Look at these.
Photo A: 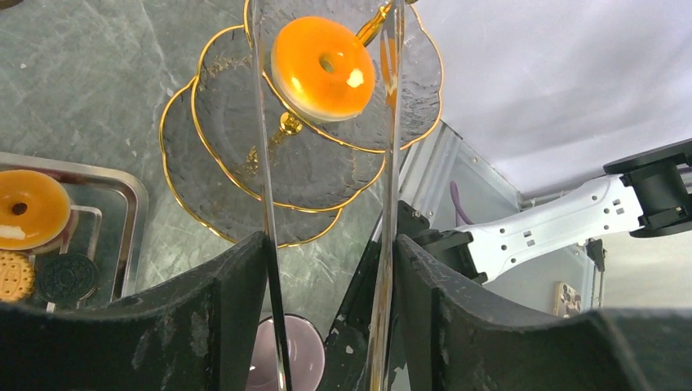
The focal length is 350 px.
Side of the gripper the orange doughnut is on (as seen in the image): left
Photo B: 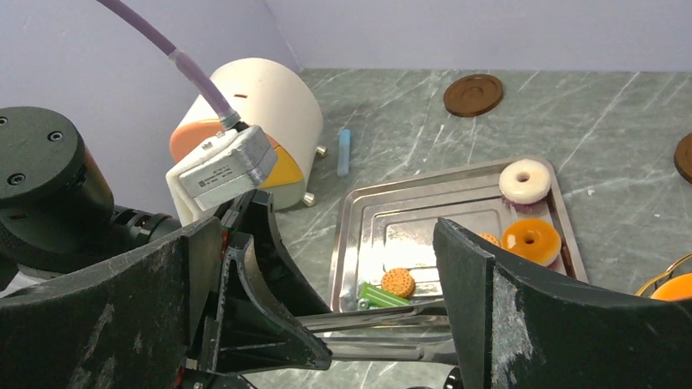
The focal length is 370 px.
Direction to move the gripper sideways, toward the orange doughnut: right.
